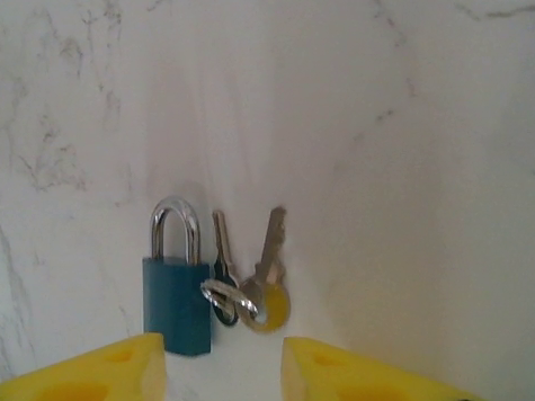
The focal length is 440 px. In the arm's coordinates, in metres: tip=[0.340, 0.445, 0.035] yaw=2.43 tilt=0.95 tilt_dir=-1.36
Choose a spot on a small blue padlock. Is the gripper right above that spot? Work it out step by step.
Small blue padlock: pixel (174, 301)
Spot straight below the gripper: (278, 342)
Error right in the picture ≈ -0.028 m
Error up in the picture ≈ 0.008 m
Picture right, in the arm's axes = (cos(yaw), sin(yaw)) = (cos(2.43), sin(2.43)) = (-0.757, 0.653)
Picture up, in the arm's axes = (-sin(yaw), cos(yaw)) = (-0.653, -0.757)
Move = error right * picture right + error up * picture up = -0.028 * (-0.757, 0.653) + 0.008 * (-0.653, -0.757) = (0.016, -0.024) m
Goal = tip + move = (0.340, 0.445) + (0.016, -0.024) = (0.356, 0.421) m
Length of the move = sqrt(0.016^2 + (-0.024)^2) = 0.029 m
Lined up (within 0.02 m)? 0.029 >= 0.02, so no
